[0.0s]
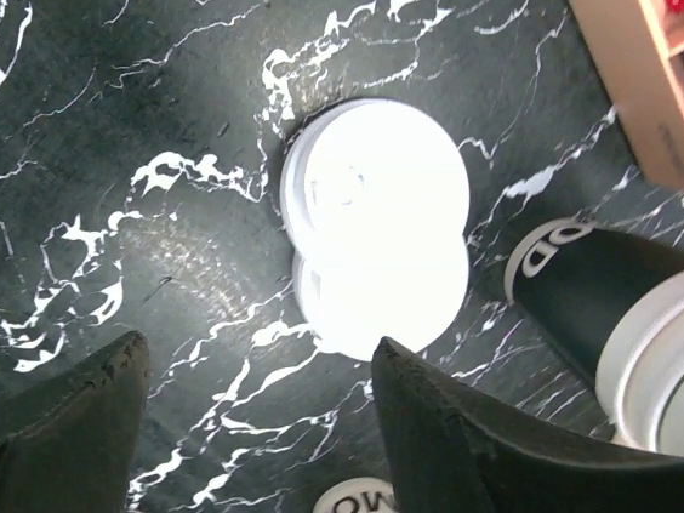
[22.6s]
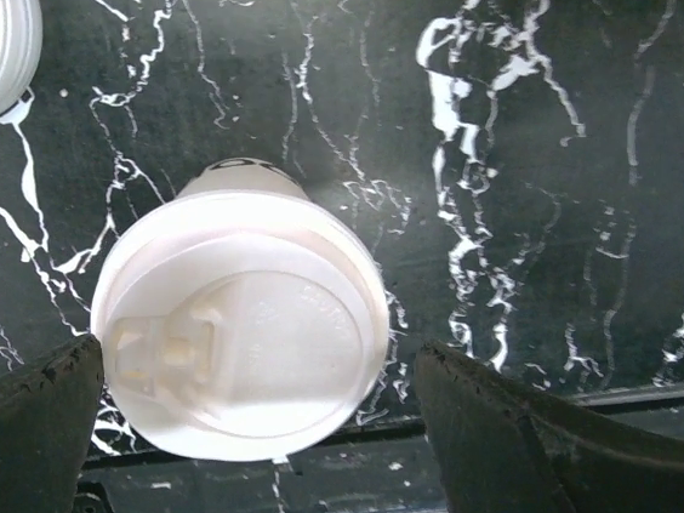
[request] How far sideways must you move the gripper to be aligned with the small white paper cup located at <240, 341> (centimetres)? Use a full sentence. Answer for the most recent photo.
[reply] Relative to the jaws, the side-to-side position of the small white paper cup located at <240, 341> is 0.5 centimetres to the left.
